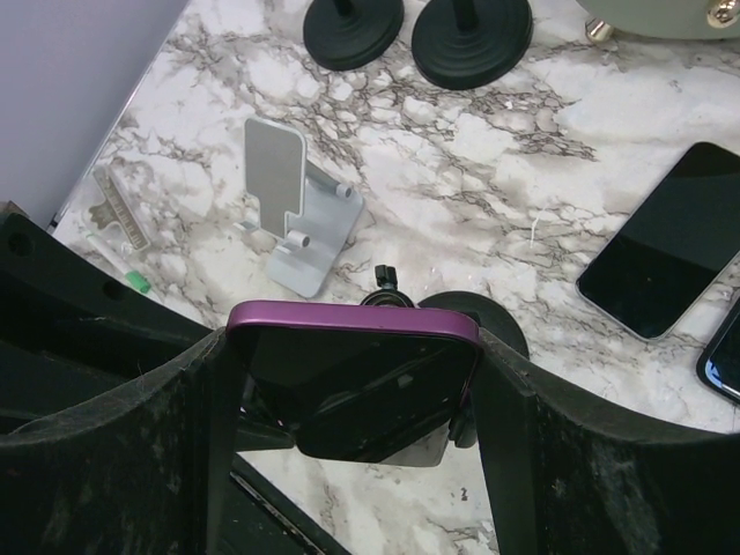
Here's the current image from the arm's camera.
In the left-right direction, the black phone stand at (348, 34) is displaced from the claw by 0.018 meters to the left.
Along where the gripper points, the separation between its tips and the black phone stand at (348, 34) is 0.410 meters.
Taken left-right from the claw, the purple-edged phone is located 0.002 meters to the right.
